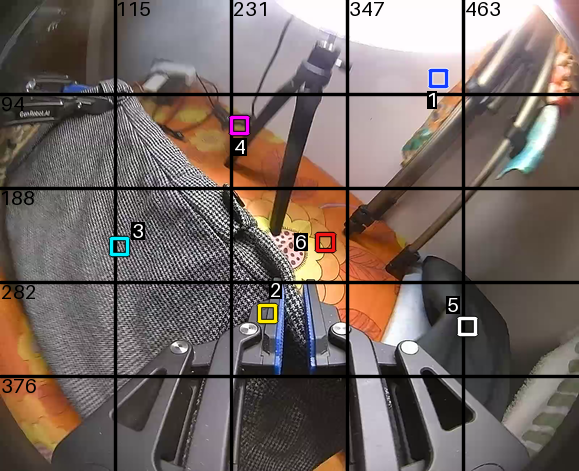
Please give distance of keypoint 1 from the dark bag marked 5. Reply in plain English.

The direct distance between keypoint 1 and the dark bag marked 5 works out to 300 millimeters.

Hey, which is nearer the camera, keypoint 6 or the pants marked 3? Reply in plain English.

Weighing keypoint 6 against the pants marked 3 for camera distance, the nearer is the pants marked 3.

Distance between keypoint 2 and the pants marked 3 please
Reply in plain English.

The Euclidean distance from keypoint 2 to the pants marked 3 measures 124 millimeters.

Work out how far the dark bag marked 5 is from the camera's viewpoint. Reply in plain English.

The dark bag marked 5 appears at a camera distance of 175 millimeters.

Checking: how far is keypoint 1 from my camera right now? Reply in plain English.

From the lens, keypoint 1 is about 186 millimeters away.

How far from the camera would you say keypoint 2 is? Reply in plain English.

The camera's distance to keypoint 2 comes out to 89 millimeters.

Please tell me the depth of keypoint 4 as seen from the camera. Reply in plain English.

The depth of keypoint 4 is 364 millimeters.

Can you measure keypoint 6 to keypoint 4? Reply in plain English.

In the real scene, keypoint 6 and keypoint 4 are separated by 258 millimeters, point to point.

